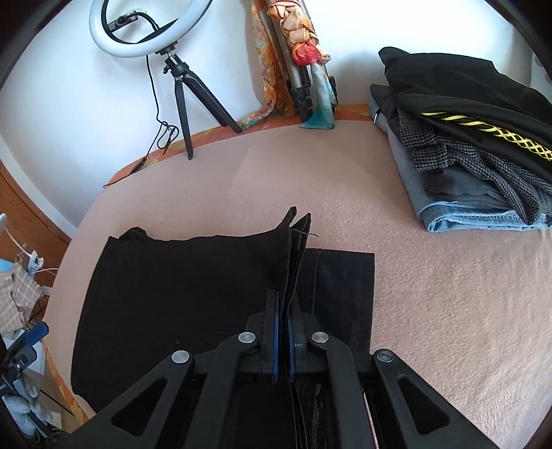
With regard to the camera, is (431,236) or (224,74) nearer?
(431,236)

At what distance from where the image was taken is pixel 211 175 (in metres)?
0.299

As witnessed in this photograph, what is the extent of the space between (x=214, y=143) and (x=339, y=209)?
0.284 m

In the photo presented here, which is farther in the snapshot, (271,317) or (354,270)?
(354,270)

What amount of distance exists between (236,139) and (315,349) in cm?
35.7

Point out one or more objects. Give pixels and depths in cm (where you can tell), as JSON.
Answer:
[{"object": "scarf-wrapped tripod", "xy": [300, 69], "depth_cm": 23.7}, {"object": "small black tripod", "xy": [207, 99], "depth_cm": 30.3}, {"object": "ring light", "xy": [145, 27]}]

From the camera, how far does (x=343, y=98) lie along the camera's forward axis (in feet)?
1.078

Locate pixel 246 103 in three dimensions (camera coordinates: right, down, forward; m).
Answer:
(-0.063, -0.278, 0.371)

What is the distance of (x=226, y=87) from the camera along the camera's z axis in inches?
13.36

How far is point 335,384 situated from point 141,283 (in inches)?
8.73

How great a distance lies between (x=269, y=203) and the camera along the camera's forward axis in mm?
229

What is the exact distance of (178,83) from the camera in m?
0.263

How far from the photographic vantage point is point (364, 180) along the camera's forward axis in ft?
0.702

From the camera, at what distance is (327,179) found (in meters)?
0.228

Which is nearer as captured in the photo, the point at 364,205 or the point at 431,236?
the point at 431,236

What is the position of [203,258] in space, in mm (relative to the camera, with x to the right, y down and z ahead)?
(-68, 17, 189)

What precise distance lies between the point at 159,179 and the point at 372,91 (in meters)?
0.412

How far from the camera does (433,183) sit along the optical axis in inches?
5.28
